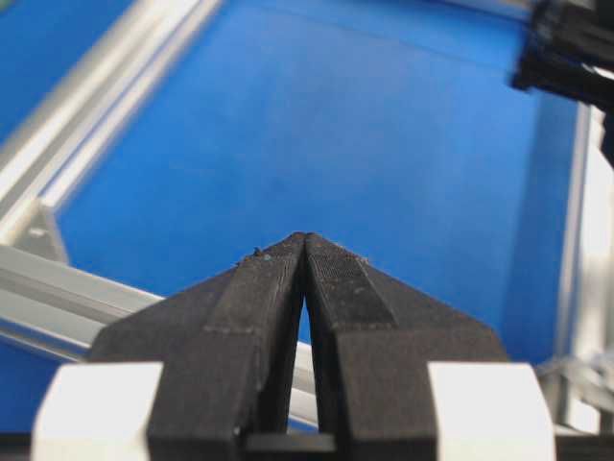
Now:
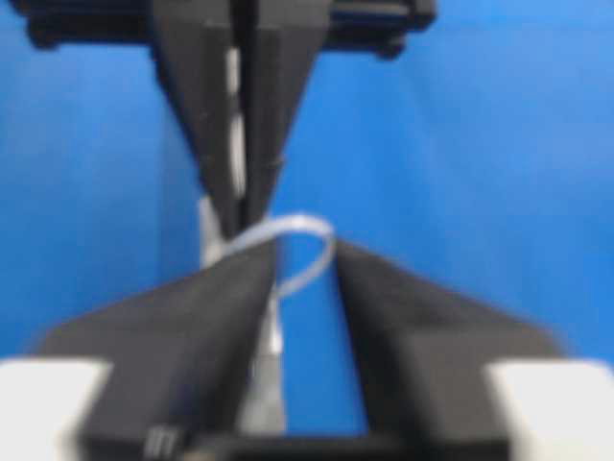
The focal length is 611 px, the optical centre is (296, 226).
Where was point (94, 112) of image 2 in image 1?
[458, 143]
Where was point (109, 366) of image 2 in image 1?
on the gripper
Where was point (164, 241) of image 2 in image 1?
[513, 290]
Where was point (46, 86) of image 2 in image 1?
[417, 105]
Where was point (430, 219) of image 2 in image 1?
out of view
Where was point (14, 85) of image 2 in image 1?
[389, 97]
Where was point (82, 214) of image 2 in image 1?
[438, 237]
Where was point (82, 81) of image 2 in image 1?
[450, 109]
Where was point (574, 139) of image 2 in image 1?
out of view
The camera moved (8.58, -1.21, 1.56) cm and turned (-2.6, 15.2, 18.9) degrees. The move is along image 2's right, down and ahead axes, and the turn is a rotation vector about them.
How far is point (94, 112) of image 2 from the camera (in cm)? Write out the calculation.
Same point in image 1: (458, 143)
Lens distortion: small
Without the rotation = (458, 143) rotated by (2.6, -15.2, -18.9) degrees = (257, 97)
Parallax in x = 257 − 94 = 163 px
Pixels from centre = 257 − 296 = -39 px
Depth = (focal length × move right − pixels from centre × move ahead) / parallax = (611 × 8.58 − (-39) × 1.56) / 163 = (5242.38 − (-60.84)) / 163 = 5303.22 / 163 = 32.5 cm
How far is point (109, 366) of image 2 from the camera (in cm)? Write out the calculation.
Same point in image 1: it moves with the camera, so can't triangulate
Depth ≈ 6.9 cm
